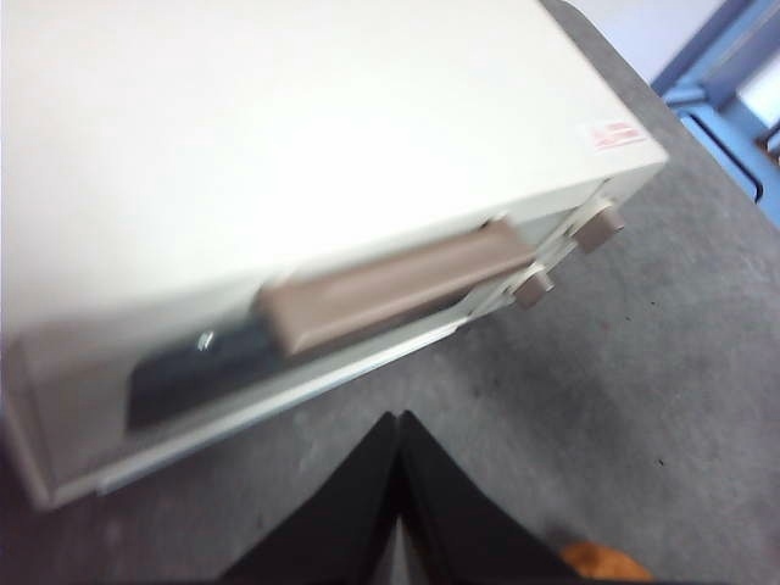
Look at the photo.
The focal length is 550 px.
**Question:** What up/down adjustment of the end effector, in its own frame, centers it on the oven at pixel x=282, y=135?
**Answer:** 5.2 cm up

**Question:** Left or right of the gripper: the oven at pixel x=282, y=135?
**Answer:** left

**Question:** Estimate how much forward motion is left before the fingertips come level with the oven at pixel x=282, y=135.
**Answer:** about 12.5 cm

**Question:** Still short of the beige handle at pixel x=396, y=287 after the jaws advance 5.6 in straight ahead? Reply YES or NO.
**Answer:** NO

